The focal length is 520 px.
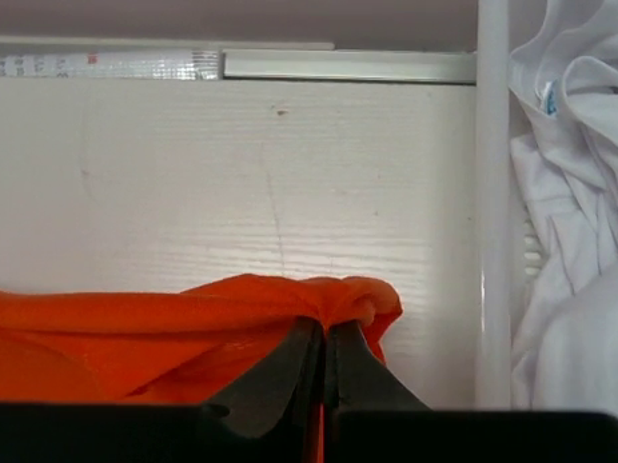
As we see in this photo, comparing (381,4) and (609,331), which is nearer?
(609,331)

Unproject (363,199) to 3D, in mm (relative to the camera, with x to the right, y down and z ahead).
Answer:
(35, -20, 330)

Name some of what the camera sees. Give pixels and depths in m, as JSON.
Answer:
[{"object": "basket", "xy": [497, 198], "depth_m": 0.219}]

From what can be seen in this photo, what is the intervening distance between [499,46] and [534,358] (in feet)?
0.51

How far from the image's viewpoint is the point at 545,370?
25.0cm

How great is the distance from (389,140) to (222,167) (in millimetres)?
108

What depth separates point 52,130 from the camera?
362mm

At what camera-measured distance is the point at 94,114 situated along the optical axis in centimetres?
36.1

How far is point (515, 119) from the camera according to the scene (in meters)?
0.31

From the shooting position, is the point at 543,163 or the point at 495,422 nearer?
the point at 495,422

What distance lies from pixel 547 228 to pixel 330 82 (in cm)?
16.8

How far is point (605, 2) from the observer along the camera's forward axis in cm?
23.9

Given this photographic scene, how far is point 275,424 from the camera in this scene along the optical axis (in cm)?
6.6

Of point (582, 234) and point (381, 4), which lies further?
point (381, 4)

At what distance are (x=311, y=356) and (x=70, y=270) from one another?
282mm

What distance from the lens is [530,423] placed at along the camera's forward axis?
0.104 ft

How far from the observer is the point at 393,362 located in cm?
30.9

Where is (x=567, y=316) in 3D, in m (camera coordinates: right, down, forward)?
(0.133, 0.044, 0.256)
